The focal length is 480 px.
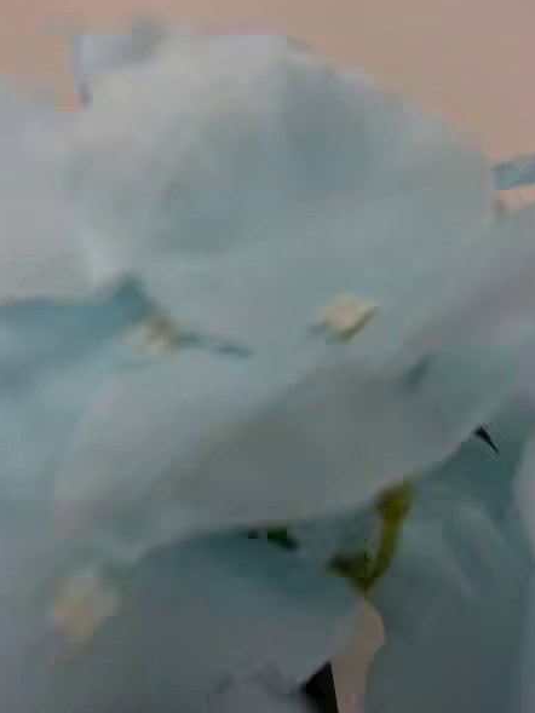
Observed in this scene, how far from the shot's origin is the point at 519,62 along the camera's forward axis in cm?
15.1

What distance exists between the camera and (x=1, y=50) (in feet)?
0.394

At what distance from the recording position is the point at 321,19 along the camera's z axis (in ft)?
0.456

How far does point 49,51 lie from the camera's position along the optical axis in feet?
0.402

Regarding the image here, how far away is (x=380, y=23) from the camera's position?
0.143 meters

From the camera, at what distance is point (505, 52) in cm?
15.1

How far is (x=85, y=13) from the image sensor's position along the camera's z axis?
12.5 cm

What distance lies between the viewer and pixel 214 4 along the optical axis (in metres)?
0.133
